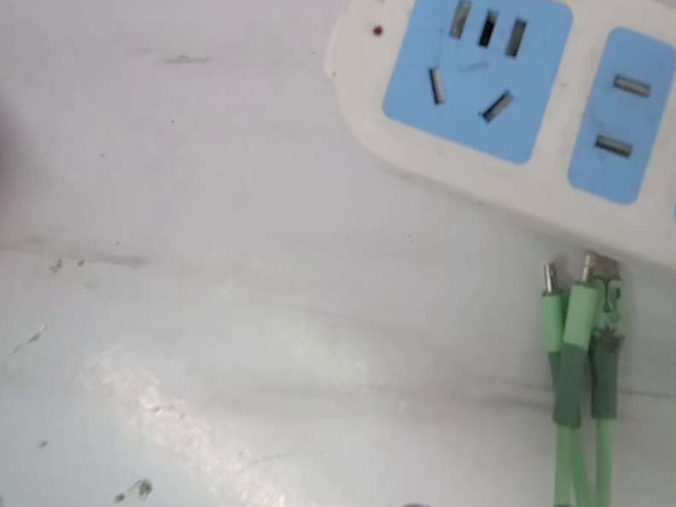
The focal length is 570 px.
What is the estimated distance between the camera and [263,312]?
0.531ft

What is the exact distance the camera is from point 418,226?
0.150 m

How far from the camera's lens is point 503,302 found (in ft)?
0.472

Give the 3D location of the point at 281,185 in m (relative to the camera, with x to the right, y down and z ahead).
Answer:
(-0.013, -0.017, 0.160)

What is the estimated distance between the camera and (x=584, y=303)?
0.432 ft

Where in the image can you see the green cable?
[583, 321]

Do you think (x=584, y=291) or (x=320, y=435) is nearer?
(x=584, y=291)

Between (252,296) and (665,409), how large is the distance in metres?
0.111

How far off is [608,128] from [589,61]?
1.4cm

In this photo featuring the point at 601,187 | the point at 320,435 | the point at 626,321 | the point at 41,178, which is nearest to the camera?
the point at 601,187

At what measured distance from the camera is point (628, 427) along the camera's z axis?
135 mm

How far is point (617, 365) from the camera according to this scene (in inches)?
5.31

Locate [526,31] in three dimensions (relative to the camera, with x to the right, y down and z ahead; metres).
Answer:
(0.040, -0.045, 0.115)

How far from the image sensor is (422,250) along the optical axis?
0.150 metres

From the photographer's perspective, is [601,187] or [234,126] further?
[234,126]

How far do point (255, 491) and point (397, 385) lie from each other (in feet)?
0.148

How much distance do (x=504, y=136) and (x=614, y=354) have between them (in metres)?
0.060

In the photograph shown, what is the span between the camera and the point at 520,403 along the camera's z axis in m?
0.143
